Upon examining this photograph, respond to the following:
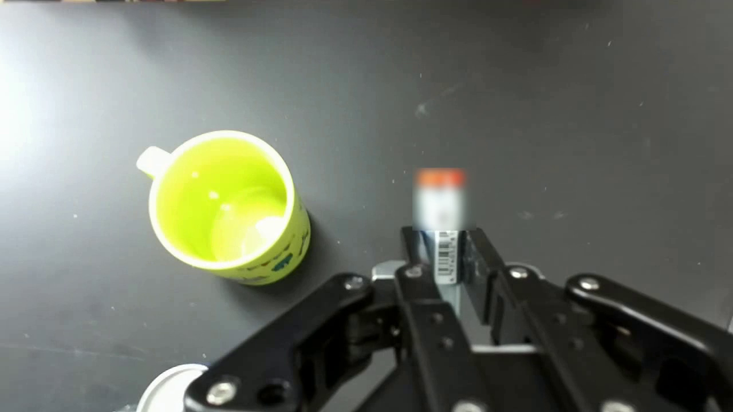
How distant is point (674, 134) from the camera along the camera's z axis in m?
0.38

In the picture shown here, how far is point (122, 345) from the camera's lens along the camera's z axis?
0.32 meters

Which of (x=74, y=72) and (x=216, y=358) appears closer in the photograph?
(x=216, y=358)

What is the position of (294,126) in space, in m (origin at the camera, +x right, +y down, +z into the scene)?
(-0.066, -0.072, 0.370)

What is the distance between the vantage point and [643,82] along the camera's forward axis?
0.39 m

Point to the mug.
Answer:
[289,260]

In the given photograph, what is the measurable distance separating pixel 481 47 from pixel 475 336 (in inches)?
10.30

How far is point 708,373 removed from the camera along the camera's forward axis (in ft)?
0.31

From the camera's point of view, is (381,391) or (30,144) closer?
(381,391)

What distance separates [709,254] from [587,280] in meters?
0.31

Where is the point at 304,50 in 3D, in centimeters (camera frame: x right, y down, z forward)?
(-6.0, -14.8, 39.1)

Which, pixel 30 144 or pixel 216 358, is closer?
pixel 216 358

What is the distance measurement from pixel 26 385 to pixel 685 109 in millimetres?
588

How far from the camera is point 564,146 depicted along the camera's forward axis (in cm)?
37.0

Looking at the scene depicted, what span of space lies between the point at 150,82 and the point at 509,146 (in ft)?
1.07

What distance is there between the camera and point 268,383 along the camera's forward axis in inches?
3.34

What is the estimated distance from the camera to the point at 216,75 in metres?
0.38

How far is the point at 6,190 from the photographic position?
1.145 ft
